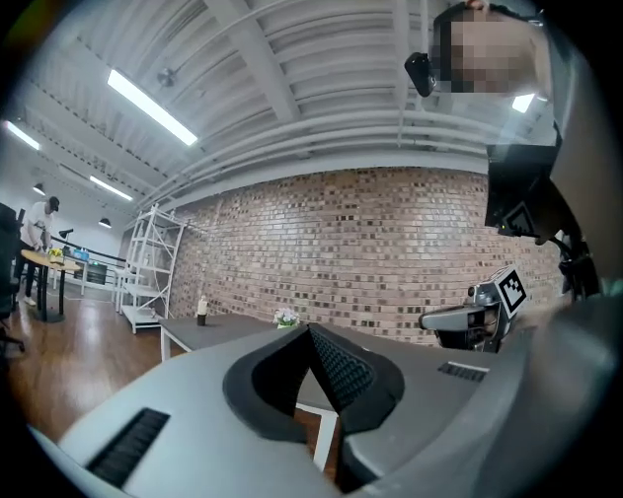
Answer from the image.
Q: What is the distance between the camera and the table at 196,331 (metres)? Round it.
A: 0.73 m.
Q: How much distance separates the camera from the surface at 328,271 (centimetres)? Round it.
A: 128 cm.
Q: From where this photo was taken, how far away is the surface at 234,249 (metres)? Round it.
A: 1.66 m.
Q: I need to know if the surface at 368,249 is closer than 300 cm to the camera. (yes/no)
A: Yes.
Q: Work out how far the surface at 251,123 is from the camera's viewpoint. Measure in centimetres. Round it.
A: 150 cm.
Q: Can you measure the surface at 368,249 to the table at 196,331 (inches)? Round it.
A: 55 in.
